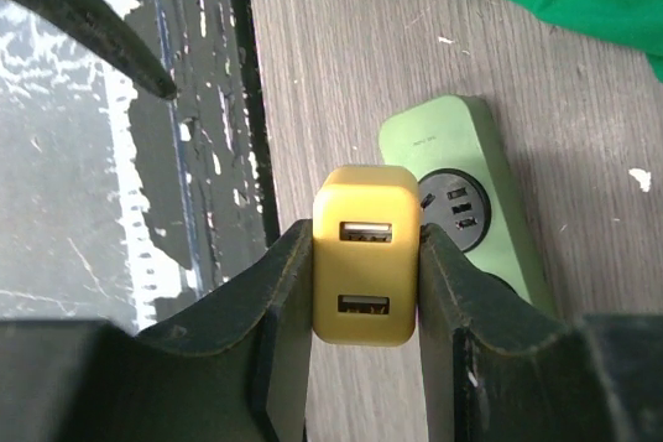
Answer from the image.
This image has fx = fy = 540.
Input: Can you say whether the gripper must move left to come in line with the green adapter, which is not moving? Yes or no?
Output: No.
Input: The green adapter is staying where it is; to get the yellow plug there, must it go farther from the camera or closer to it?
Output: Farther.
